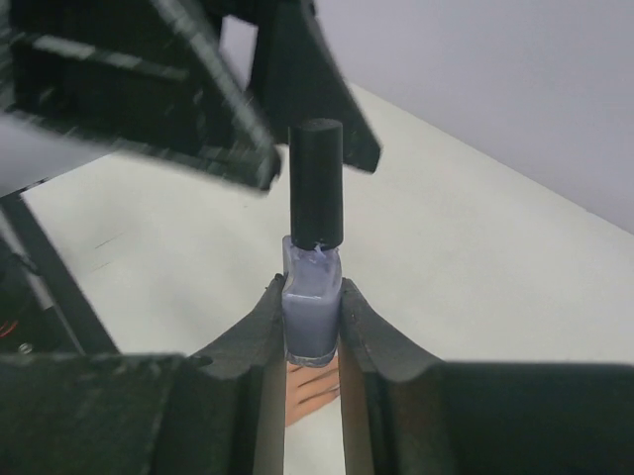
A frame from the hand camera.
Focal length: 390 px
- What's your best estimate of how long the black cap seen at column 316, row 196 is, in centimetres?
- Maybe 3.6 centimetres.
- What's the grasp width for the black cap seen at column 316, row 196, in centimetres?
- 1.5 centimetres, roughly.
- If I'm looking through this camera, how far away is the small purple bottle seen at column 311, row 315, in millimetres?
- Around 114 millimetres.
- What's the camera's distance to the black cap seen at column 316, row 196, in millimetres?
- Roughly 108 millimetres from the viewpoint.
